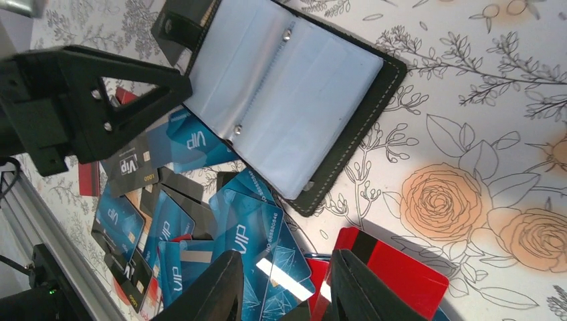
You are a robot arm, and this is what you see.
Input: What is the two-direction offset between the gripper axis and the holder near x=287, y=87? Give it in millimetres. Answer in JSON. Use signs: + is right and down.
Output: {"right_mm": -3, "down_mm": -37}
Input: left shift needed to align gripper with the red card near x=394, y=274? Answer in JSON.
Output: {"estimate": false}
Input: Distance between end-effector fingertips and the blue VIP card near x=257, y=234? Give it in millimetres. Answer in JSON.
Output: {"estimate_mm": 107}
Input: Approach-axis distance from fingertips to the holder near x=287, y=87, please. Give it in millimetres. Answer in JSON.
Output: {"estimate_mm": 111}
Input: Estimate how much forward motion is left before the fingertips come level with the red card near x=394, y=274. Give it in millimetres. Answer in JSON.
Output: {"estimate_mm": 38}
